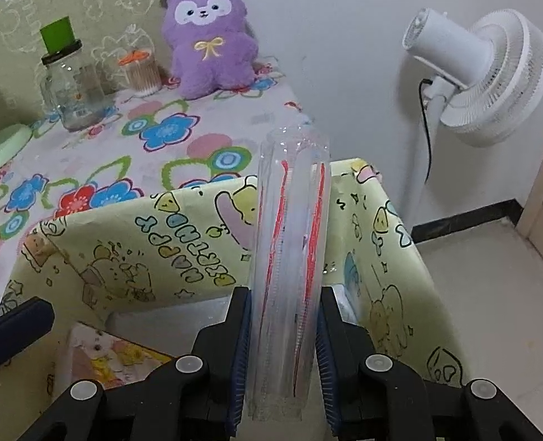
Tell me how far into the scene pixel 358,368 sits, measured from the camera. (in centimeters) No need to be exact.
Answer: 8 centimeters.
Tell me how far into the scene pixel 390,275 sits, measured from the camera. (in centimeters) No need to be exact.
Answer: 14 centimeters.
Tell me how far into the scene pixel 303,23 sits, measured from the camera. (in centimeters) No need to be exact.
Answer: 59 centimeters.
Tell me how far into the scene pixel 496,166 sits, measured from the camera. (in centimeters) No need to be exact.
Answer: 95 centimeters.
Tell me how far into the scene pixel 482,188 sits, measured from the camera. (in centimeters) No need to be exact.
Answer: 101 centimeters.
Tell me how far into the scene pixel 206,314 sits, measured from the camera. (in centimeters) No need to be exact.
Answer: 22 centimeters.
